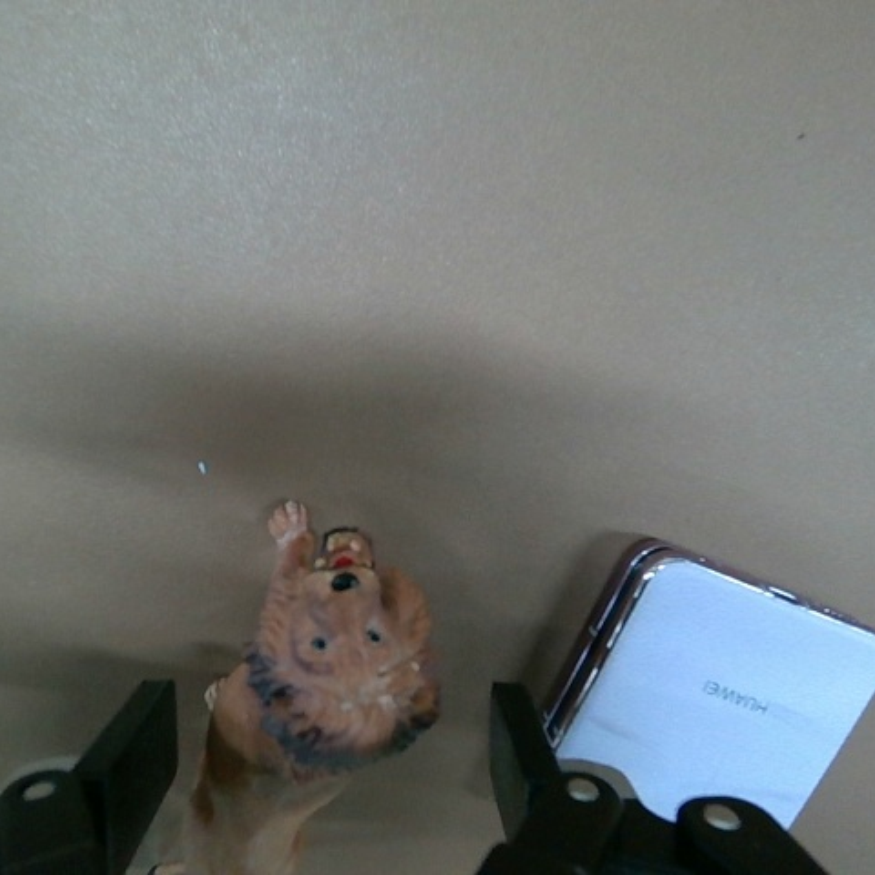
(1) Is the gripper to the left of the phone in the image? Return JSON.
Solution: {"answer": true}
(2) Along the approach direction, how far is the phone past the fingertips (meters)? Round it. Return JSON.
Solution: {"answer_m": 0.02}
